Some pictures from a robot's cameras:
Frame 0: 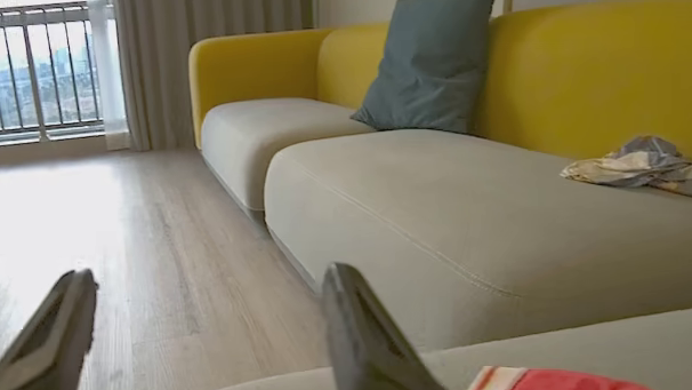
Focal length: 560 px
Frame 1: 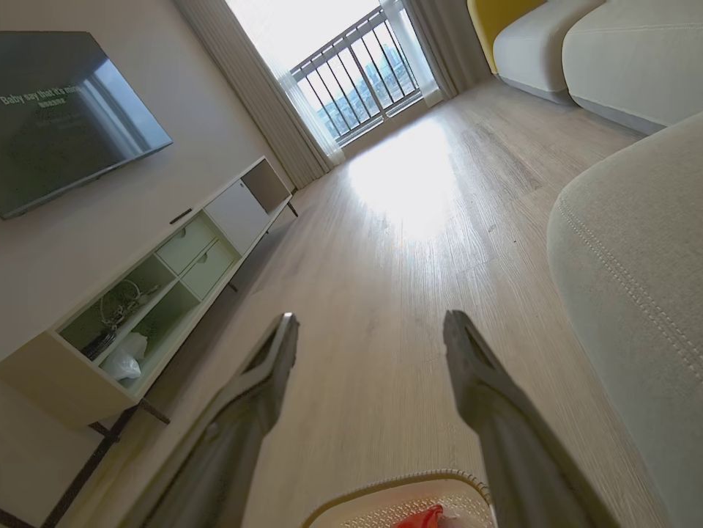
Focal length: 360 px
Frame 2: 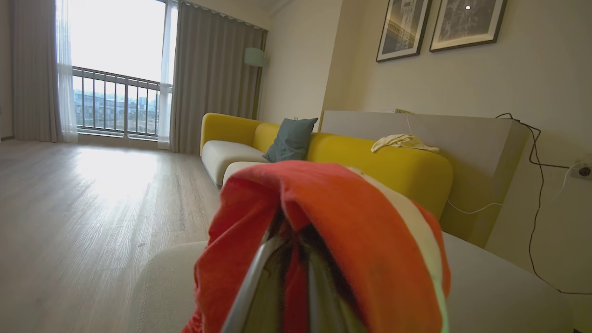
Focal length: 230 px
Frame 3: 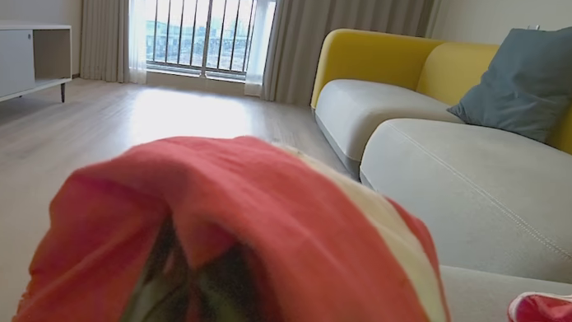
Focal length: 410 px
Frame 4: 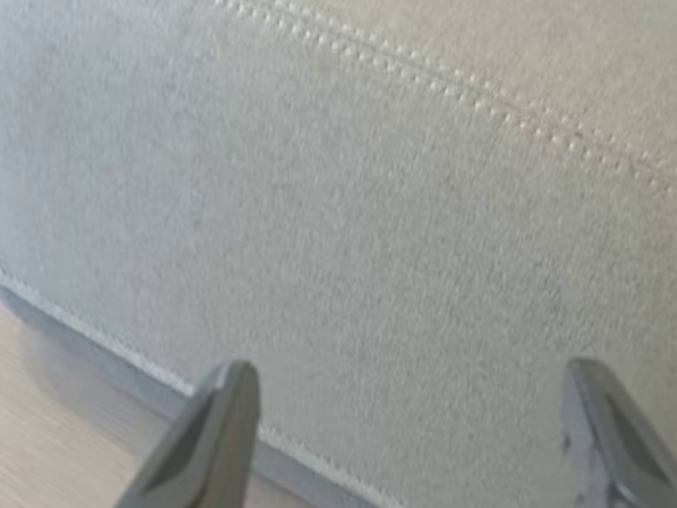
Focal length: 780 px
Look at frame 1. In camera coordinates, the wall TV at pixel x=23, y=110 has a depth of 5 feet.
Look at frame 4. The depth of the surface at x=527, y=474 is 1 foot.
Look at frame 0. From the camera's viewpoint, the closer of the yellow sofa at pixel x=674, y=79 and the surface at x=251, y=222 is the yellow sofa at pixel x=674, y=79.
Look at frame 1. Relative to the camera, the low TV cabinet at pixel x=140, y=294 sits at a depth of 5 feet.
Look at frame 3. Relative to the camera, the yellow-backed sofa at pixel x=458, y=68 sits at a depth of 8 feet.
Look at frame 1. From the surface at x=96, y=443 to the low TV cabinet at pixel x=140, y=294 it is 2 feet.
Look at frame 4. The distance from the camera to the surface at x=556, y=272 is 1 foot.
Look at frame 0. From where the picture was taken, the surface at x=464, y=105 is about 5 feet away.
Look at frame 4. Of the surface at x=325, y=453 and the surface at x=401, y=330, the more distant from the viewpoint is the surface at x=325, y=453.
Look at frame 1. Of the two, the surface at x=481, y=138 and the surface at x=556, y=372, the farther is the surface at x=481, y=138.
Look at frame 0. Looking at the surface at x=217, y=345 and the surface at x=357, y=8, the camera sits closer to the surface at x=217, y=345.
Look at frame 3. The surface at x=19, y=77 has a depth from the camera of 6 feet.
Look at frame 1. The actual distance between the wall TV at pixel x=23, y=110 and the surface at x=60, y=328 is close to 4 feet.
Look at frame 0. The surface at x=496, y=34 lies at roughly 5 feet from the camera.
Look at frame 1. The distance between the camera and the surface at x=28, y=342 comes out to 4 feet.
